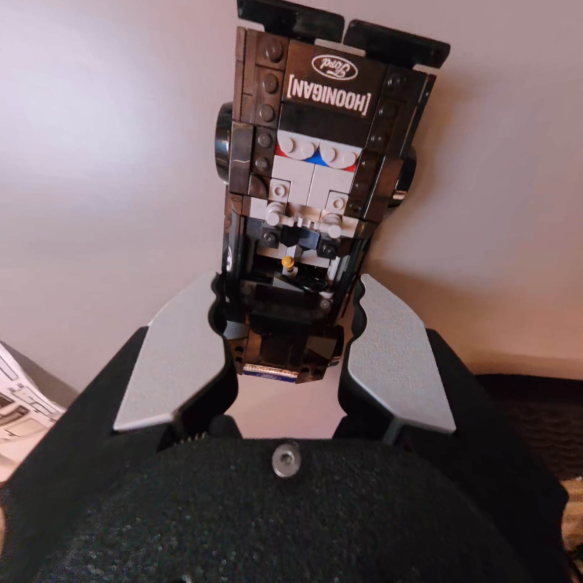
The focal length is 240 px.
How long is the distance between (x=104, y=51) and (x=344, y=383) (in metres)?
0.15

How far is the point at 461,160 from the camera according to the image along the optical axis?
0.12 meters

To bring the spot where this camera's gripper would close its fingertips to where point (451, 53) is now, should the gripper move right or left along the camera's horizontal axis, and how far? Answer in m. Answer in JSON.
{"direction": "right", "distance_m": 0.064}

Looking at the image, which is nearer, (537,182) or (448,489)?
(448,489)

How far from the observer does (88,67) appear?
0.10 metres

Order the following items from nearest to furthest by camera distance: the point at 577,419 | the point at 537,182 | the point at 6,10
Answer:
the point at 6,10
the point at 537,182
the point at 577,419

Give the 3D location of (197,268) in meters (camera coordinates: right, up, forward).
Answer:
(-0.056, 0.014, 0.147)

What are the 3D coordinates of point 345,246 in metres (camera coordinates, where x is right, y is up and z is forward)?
(0.024, 0.020, 0.110)

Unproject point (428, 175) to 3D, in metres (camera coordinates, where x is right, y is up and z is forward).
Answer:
(0.066, 0.057, 0.119)

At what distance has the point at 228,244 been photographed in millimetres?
114

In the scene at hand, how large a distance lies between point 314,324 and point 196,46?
5.04 inches

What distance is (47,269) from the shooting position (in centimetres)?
14.8

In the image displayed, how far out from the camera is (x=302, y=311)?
0.13 meters

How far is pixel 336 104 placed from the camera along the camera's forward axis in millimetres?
83

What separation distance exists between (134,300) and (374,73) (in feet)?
0.56

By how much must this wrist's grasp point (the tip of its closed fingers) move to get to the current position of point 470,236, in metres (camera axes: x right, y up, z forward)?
(0.099, 0.021, -0.009)

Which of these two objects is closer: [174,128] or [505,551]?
[505,551]

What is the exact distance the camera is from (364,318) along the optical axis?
0.311ft

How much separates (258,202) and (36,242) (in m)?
0.14

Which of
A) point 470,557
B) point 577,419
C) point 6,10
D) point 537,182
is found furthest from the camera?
point 577,419

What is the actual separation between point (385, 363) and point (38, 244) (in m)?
0.19

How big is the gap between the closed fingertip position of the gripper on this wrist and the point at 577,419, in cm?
24.4

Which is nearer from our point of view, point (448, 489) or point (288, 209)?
point (448, 489)

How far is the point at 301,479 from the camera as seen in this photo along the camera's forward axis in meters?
0.05

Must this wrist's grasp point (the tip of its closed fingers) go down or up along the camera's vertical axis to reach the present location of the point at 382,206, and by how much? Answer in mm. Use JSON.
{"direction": "up", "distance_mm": 25}

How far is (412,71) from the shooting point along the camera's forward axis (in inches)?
3.05

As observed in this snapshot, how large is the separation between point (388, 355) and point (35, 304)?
21.6 cm
